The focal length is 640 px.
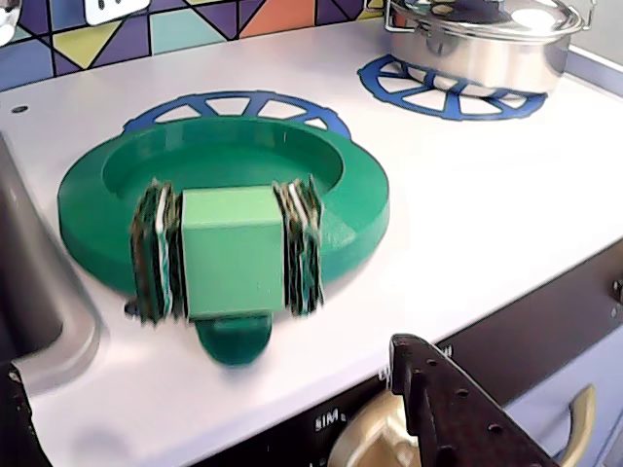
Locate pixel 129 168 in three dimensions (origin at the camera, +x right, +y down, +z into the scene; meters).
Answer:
(-0.077, -0.023, 0.236)

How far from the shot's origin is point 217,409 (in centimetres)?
15.6

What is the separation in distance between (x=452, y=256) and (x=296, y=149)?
78mm

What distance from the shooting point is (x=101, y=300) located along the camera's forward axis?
0.19 m

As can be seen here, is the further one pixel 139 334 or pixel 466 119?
pixel 466 119

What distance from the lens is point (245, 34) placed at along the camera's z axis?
40.0 cm

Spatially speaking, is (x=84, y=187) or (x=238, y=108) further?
(x=238, y=108)

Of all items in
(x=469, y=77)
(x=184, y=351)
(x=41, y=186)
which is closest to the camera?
(x=184, y=351)

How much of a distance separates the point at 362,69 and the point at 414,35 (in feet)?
0.14

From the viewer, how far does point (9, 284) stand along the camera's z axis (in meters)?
0.19

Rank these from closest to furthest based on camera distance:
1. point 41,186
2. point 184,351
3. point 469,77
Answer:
point 184,351 → point 41,186 → point 469,77

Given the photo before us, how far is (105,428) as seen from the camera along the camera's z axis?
14.8cm

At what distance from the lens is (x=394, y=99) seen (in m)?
0.33

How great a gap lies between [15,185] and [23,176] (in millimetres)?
11

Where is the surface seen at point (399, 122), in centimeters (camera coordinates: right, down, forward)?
(3.1, -5.1, 30.4)

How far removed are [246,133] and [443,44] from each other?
0.12 meters

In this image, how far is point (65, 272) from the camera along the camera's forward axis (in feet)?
0.64

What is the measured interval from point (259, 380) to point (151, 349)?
0.03 m

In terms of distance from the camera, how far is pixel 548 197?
9.92 inches

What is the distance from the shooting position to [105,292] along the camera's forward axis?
190mm

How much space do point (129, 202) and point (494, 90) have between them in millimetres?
195

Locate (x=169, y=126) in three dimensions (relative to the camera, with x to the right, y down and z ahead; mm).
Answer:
(-65, -41, 248)

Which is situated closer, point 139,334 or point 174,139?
point 139,334
